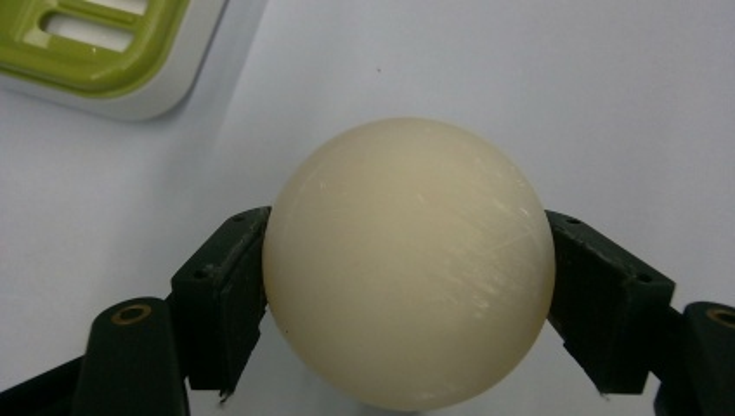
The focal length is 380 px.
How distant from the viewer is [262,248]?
0.08 m

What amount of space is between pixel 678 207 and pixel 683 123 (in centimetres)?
3.6

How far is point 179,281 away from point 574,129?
6.08 inches

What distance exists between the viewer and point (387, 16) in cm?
16.0

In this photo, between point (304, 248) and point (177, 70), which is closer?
point (304, 248)

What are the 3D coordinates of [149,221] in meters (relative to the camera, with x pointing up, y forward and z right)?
(-0.005, 0.144, -0.083)

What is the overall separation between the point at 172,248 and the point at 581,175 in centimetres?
16.3

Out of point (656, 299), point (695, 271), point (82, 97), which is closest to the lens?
point (656, 299)

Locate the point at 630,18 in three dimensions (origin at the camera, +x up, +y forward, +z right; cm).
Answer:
(8.3, 16.3, 11.6)

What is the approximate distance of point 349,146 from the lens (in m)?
0.08

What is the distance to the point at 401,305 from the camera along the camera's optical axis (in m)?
0.07

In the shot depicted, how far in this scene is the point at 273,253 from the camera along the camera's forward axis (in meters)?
0.08

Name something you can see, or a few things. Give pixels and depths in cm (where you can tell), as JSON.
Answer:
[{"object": "ball", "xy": [408, 264], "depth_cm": 7.2}, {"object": "soap dish", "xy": [96, 47]}]

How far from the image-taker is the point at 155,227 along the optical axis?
0.14 meters

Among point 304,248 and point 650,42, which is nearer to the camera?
point 304,248

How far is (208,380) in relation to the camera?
0.225 ft

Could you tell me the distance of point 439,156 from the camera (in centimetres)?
7.6

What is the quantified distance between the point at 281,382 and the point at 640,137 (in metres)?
0.17
